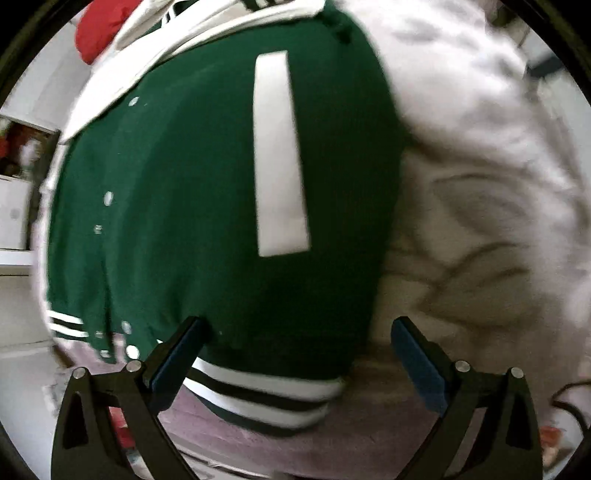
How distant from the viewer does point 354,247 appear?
0.109 meters

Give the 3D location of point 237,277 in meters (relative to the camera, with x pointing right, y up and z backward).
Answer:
(-0.030, -0.019, -0.116)

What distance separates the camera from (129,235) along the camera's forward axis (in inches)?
5.95

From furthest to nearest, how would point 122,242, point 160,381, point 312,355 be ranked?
point 122,242 → point 312,355 → point 160,381

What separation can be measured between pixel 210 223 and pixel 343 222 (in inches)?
2.99

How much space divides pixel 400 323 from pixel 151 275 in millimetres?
162

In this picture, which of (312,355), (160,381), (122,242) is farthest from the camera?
(122,242)

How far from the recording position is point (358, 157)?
11.0 centimetres

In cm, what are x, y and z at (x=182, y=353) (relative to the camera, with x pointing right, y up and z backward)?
(-5.2, -5.2, -8.5)

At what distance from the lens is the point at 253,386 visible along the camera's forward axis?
0.364 feet

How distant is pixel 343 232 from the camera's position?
109mm

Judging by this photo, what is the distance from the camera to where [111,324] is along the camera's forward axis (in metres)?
0.171

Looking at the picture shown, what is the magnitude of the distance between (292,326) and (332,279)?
0.104 feet

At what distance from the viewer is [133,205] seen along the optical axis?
0.153 metres

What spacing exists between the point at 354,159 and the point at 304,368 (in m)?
0.113

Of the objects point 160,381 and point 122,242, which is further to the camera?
point 122,242

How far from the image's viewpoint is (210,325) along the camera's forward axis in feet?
0.384

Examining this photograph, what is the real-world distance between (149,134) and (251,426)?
0.818 ft

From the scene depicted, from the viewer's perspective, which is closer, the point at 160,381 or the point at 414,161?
the point at 160,381

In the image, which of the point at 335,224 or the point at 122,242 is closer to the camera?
the point at 335,224

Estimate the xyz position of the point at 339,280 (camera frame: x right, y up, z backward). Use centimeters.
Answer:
(2.1, -2.0, -10.9)

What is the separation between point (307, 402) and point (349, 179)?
0.126 meters

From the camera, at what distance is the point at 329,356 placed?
0.353 ft
